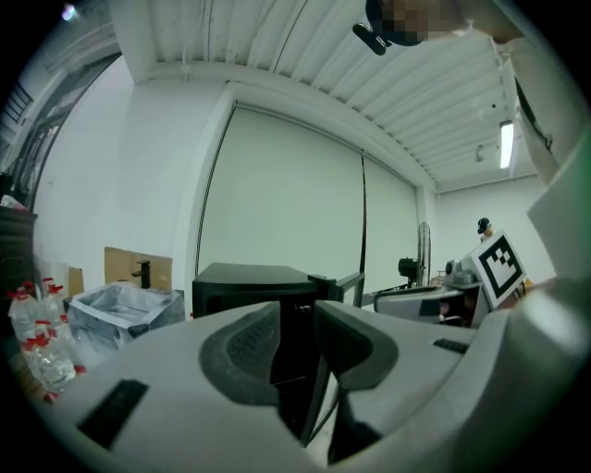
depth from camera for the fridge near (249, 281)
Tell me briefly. About 33.2 cm.
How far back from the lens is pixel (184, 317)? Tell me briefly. About 67.1 cm from the camera.
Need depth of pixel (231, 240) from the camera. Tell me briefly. 103.3 cm or so.
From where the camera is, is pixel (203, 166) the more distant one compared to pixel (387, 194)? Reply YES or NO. NO
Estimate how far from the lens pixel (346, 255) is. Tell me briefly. Estimated at 148.5 cm.
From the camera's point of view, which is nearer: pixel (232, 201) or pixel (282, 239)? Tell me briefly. Pixel (232, 201).
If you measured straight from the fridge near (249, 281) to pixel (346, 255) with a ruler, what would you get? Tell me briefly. Just about 134.2 cm.
